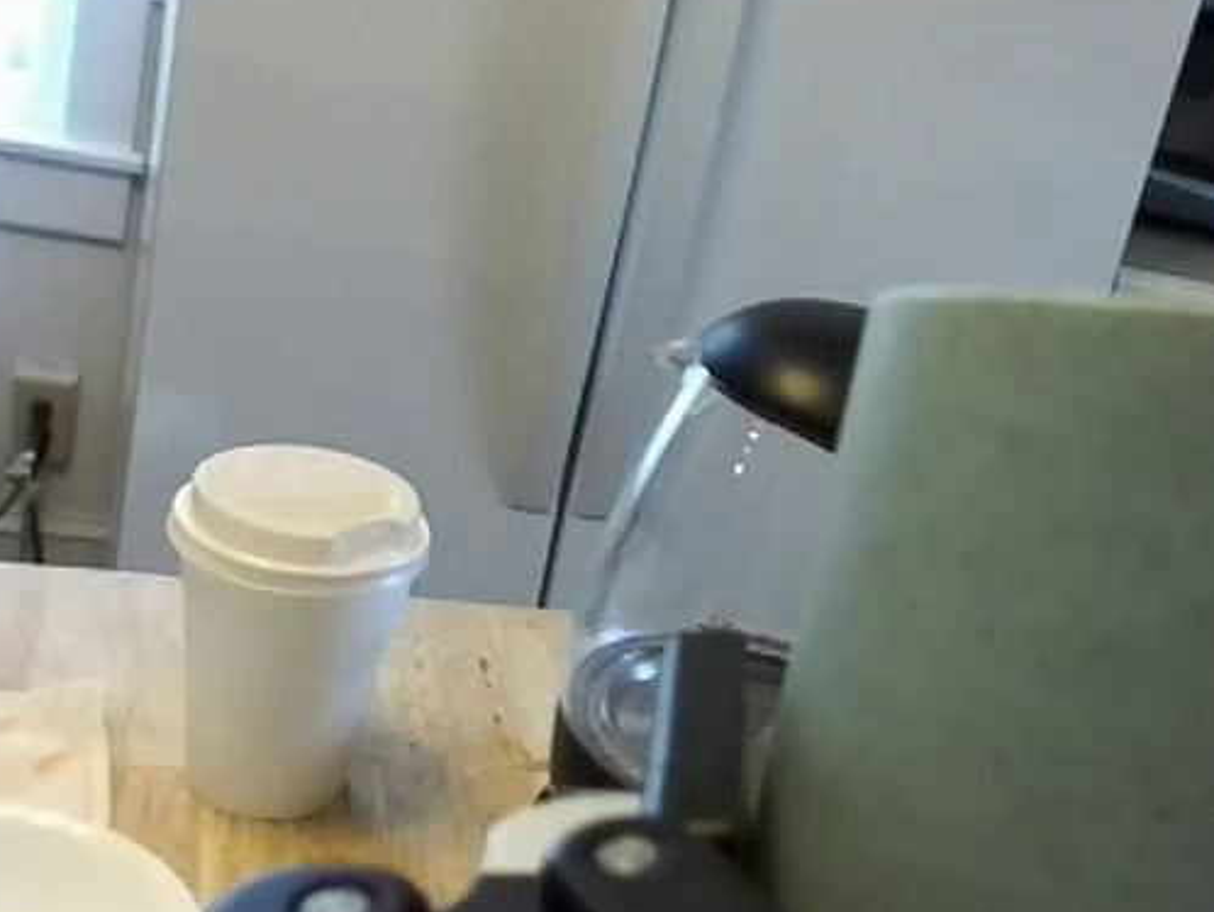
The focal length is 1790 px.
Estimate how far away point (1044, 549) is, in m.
0.132
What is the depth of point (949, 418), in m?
0.138
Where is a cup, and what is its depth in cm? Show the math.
Position in the image: (298, 525)
Edge pixels: (298, 447), (298, 815)
Size in pixels = 815 − 447 = 368 px
Real size ≈ 13.6 cm
Distance from the camera = focal length × real size / size in pixels = 1790 × 13.6 / 368 = 66.2 cm
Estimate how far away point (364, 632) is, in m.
0.635
